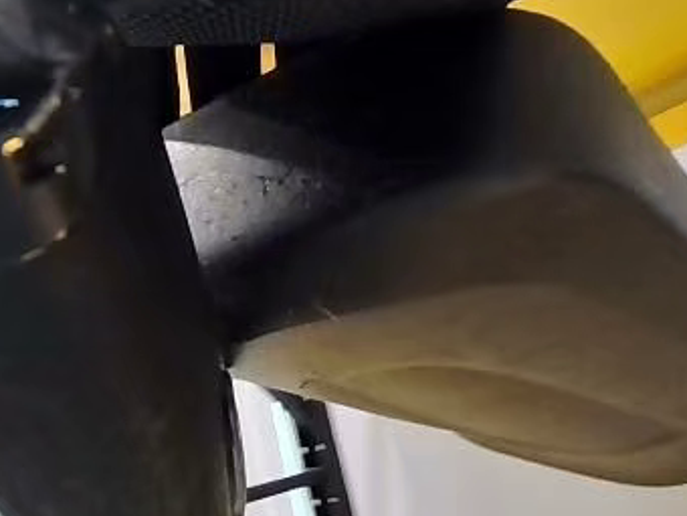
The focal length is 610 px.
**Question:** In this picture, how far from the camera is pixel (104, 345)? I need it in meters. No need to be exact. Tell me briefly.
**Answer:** 0.06 m.

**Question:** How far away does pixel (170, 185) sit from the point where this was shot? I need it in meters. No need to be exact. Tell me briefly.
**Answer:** 0.07 m.

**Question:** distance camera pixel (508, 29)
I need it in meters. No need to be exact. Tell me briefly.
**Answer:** About 0.09 m.

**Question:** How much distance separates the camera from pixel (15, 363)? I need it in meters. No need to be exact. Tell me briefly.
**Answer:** 0.06 m from the camera.

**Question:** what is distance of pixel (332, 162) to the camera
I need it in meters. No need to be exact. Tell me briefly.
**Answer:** About 0.08 m from the camera.

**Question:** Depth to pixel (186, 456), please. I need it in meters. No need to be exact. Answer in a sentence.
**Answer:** It's roughly 0.08 m from the lens.

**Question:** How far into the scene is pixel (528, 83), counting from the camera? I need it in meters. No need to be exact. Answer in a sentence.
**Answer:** It's about 0.08 m away.

